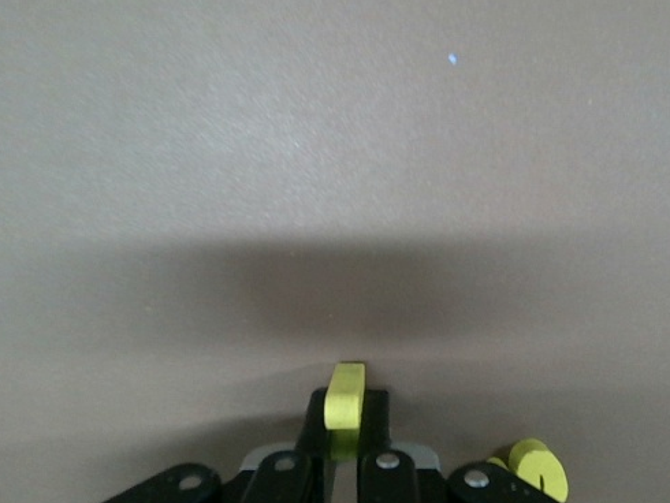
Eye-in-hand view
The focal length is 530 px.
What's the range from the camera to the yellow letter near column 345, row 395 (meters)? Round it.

~0.14 meters

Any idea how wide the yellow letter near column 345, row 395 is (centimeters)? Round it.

~1 centimeter

